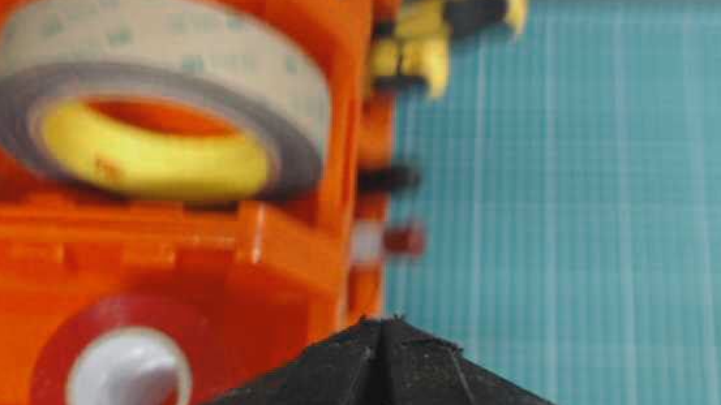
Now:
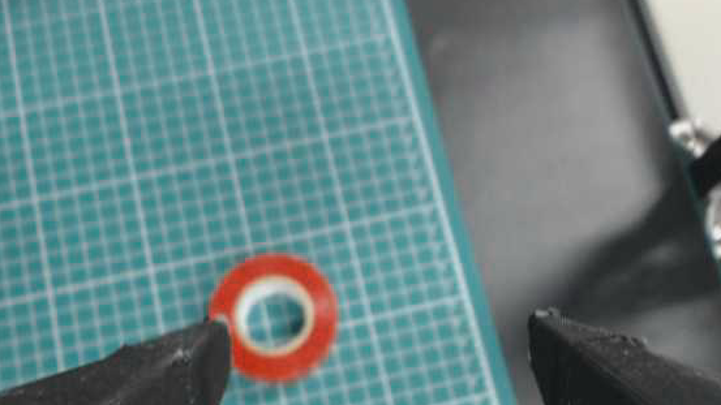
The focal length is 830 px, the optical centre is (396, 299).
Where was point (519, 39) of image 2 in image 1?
out of view
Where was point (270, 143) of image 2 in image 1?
[655, 142]
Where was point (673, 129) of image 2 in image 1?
out of view
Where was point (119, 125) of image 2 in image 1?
[547, 106]
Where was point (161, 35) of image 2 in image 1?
[589, 49]
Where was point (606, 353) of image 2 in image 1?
on the gripper
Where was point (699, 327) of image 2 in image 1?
out of view
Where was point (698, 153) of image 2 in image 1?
out of view
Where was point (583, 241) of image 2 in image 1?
out of view
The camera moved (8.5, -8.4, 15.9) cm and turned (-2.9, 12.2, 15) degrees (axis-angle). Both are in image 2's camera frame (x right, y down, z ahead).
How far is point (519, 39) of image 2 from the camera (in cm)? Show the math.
Match in image 1: out of view, so can't triangulate
Depth by eye ≈ 46.5 cm
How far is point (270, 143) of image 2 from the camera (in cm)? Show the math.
Match in image 1: (655, 142)
Lens distortion: small
Corrected for the turn = (655, 142) rotated by (2.9, -12.2, -15) degrees = (422, 67)
Parallax in x = 422 - 270 = 152 px
Pixels from centre = 422 - 396 = 26 px
Depth = (focal length · move right - pixels from centre · move ahead) / parallax = (830 · 8.5 - 26 · 15.9) / 152 = (7055 - 413.4) / 152 = 6641.6 / 152 = 43.7 cm
